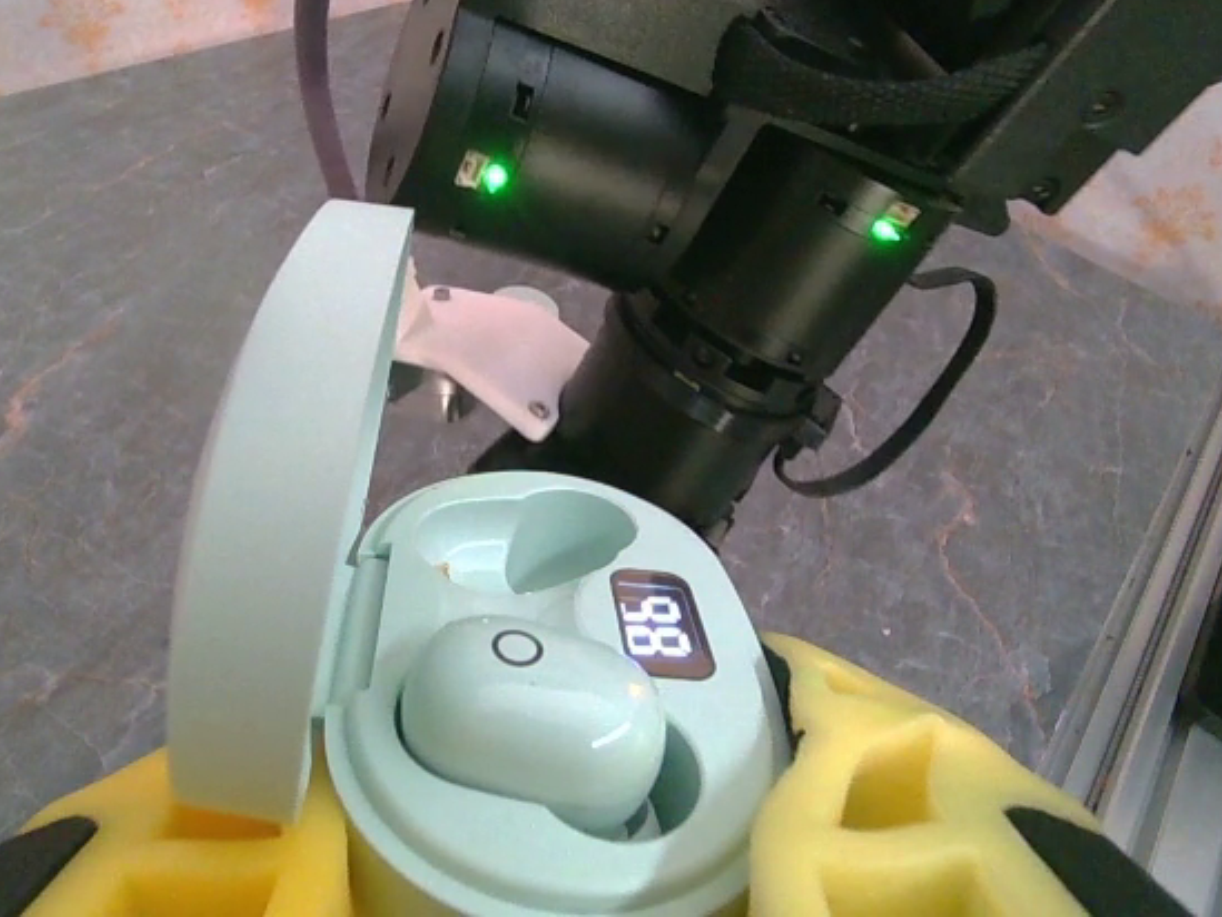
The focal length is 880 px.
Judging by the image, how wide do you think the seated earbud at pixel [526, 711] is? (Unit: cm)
Approx. 1.3 cm
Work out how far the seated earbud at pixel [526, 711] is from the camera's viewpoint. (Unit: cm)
Approx. 6.4 cm
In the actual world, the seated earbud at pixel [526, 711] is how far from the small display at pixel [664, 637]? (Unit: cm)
Approx. 2.2 cm
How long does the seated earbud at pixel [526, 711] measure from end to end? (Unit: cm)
Approx. 2.0 cm
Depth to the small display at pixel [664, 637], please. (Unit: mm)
Approx. 82 mm
